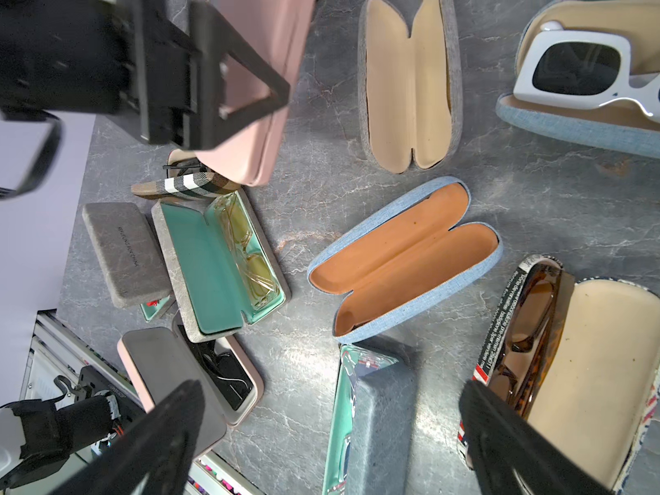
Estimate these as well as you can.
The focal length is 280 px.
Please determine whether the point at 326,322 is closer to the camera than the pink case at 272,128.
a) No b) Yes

a)

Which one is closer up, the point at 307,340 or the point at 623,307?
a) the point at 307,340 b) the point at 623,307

b)

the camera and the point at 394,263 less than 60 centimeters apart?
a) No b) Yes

b)

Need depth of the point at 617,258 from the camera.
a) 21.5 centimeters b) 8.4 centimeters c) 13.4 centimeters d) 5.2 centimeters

a)

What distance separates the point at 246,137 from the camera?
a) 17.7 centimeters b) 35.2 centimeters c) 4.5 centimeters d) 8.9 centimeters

a)

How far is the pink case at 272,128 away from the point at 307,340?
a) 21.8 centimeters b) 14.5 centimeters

a)

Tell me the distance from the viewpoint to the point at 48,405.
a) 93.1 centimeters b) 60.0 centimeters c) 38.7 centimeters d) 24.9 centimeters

c)

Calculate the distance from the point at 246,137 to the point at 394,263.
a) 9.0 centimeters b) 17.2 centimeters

b)

